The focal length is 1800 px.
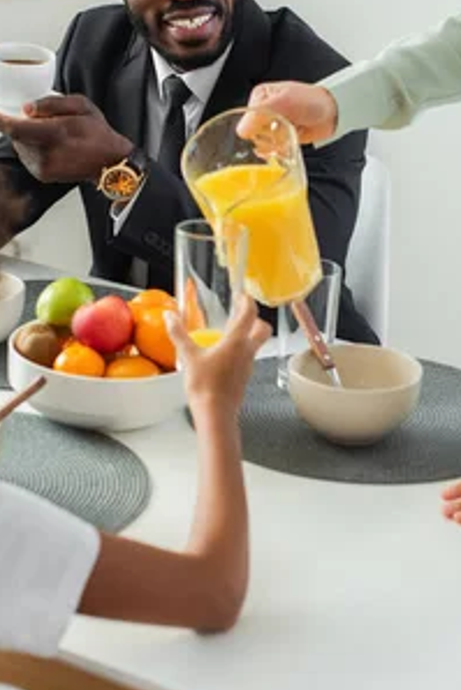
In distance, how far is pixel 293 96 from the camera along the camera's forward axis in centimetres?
195

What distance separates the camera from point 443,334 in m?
3.58

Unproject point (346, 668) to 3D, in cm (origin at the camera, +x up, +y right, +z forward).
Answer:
(-24, 9, 138)

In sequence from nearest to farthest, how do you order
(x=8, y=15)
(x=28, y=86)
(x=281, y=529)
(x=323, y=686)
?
1. (x=323, y=686)
2. (x=281, y=529)
3. (x=28, y=86)
4. (x=8, y=15)

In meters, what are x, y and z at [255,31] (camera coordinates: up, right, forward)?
(0.43, 0.03, 2.43)

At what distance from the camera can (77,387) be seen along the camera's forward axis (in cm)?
176

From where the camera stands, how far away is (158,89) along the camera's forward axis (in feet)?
8.12

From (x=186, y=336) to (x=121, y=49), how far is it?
1.06 m

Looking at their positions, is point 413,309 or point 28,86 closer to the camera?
point 28,86

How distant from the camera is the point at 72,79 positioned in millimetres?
2550

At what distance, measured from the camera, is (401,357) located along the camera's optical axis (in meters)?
1.85

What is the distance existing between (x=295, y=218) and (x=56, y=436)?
32cm

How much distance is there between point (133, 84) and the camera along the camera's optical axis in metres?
2.49

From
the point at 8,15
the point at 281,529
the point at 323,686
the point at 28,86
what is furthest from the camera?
the point at 8,15

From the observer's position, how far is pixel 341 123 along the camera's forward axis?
2.01 meters

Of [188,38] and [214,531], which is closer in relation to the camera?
[214,531]

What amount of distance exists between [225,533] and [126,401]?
13.6 inches

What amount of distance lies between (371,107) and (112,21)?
2.05 feet

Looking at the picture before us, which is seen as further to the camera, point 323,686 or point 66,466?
point 66,466

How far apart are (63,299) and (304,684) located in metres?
0.63

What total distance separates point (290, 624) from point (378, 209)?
1.04 metres

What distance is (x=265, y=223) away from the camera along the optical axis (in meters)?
1.73

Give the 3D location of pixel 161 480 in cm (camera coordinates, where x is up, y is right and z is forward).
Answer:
(-13, -6, 170)
